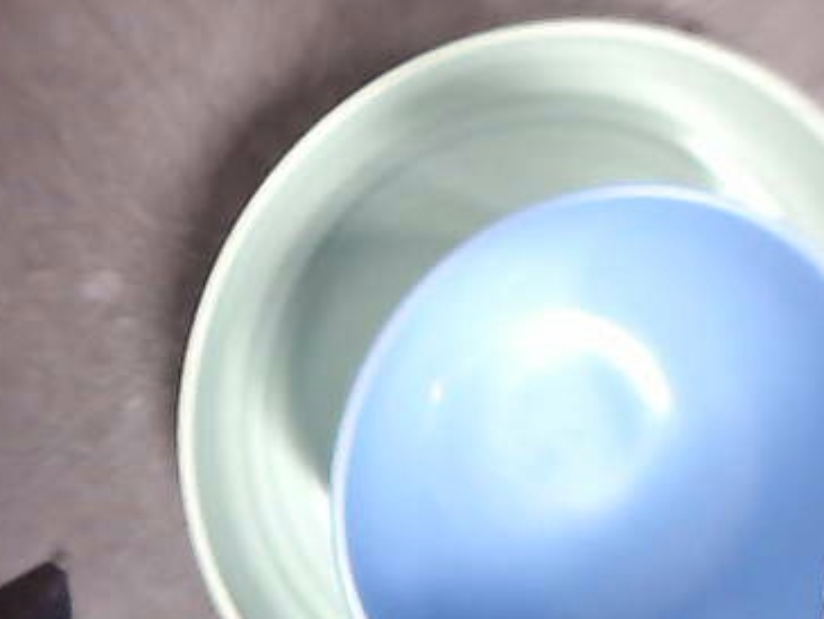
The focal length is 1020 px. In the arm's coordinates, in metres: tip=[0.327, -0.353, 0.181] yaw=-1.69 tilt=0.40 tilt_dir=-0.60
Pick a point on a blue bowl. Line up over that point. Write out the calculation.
Blue bowl: pixel (624, 428)
Spot straight below the gripper: (369, 470)
Gap right in the picture ≈ 0.075 m
Gap up in the picture ≈ 0.004 m
Picture right, in the arm's axes = (cos(yaw), sin(yaw)) = (cos(-1.69), sin(-1.69)) = (-0.119, -0.993)
Picture up, in the arm's axes = (-sin(yaw), cos(yaw)) = (0.993, -0.119)
Move = gap right · picture right + gap up · picture up = 0.075 · (-0.119, -0.993) + 0.004 · (0.993, -0.119) = (-0.005, -0.075) m
Goal = tip + move = (0.327, -0.353) + (-0.005, -0.075) = (0.322, -0.428) m
Length of the move = √((-0.005)² + (-0.075)²) = 0.075 m
Lined up before the move (within 0.02 m)? 0.075 ≥ 0.02, so no
